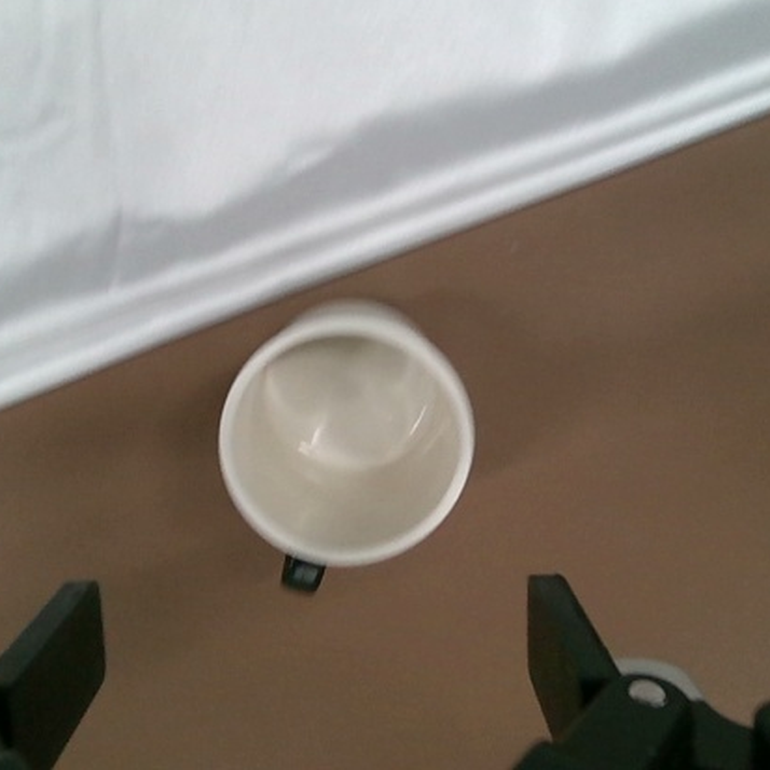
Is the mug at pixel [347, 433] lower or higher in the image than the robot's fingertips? Higher
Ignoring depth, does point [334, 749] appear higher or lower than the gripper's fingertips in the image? Lower
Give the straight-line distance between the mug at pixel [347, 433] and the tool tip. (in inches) Approximately 6.8 inches
